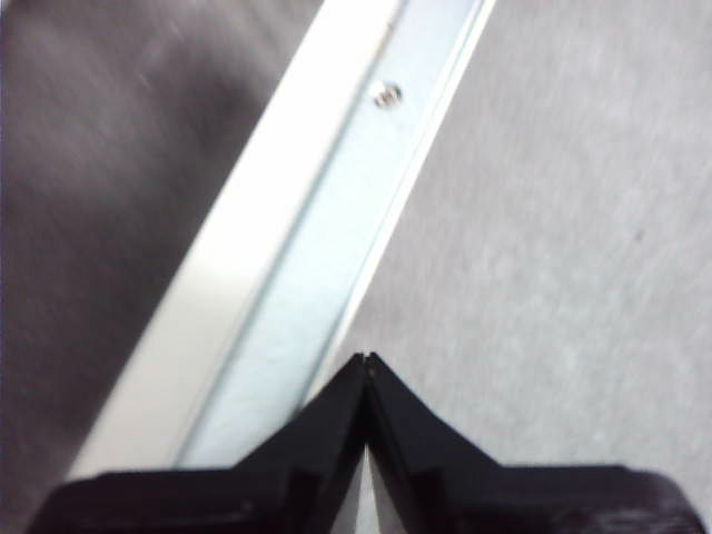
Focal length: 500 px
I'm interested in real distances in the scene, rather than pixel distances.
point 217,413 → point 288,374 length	0.019m
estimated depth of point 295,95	0.134m
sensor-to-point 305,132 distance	0.130m
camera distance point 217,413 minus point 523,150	-0.110m
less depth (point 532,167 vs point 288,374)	point 288,374
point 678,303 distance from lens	0.234m
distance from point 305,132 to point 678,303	0.198m
